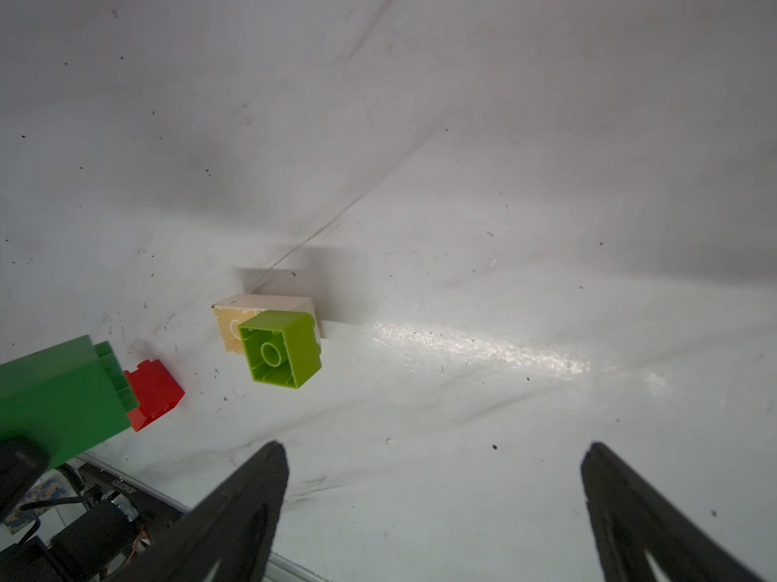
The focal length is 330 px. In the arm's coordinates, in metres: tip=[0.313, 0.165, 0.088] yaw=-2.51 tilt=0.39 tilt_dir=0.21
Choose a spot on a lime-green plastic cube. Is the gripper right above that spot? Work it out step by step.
Lime-green plastic cube: pixel (279, 340)
Where the gripper would land: (490, 341)
Offset right in the picture ≈ -0.100 m
Offset up in the picture ≈ -0.001 m
Picture right, in the arm's axes = (cos(yaw), sin(yaw)) = (cos(-2.51), sin(-2.51)) = (-0.807, -0.590)
Picture up, in the arm's axes = (-sin(yaw), cos(yaw)) = (0.590, -0.807)
Move = offset right · picture right + offset up · picture up = -0.100 · (-0.807, -0.590) + (-0.001) · (0.590, -0.807) = (0.080, 0.060) m
Goal = tip + move = (0.313, 0.165) + (0.080, 0.060) = (0.393, 0.225) m
Length of the move = √(0.080² + 0.060²) = 0.100 m
Lined up (within 0.02 m)? 0.100 ≥ 0.02, so no
